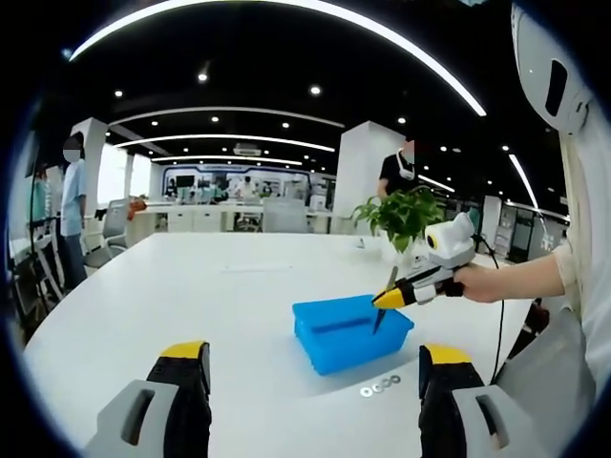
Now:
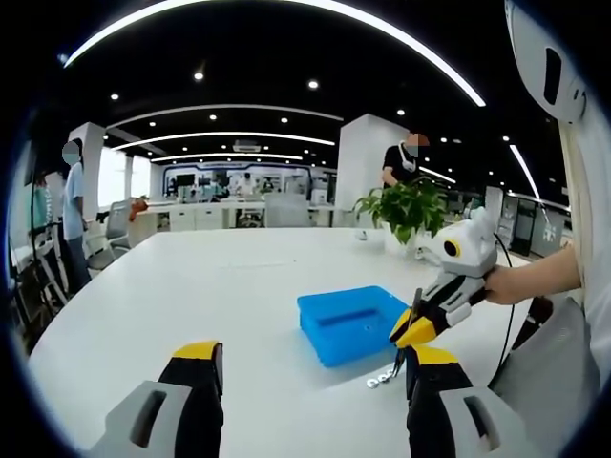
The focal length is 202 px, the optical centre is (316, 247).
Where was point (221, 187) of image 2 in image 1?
[220, 190]
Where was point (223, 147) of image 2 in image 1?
[224, 150]
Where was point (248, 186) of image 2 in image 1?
[248, 190]
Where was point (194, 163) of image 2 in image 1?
[194, 165]
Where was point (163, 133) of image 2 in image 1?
[165, 132]
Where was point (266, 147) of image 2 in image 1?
[267, 151]
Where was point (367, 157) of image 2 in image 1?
[366, 165]
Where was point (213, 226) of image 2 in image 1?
[211, 229]
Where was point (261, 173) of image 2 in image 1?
[260, 177]
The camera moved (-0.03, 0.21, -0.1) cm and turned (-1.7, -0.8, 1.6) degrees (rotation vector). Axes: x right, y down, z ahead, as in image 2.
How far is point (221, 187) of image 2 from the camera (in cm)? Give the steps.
Match in image 1: (220, 190)
Lens distortion: too large to triangulate
Depth ≈ 473.5 cm
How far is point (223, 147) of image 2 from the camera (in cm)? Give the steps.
Match in image 1: (224, 150)
Lens distortion: too large to triangulate
Depth ≈ 461.8 cm
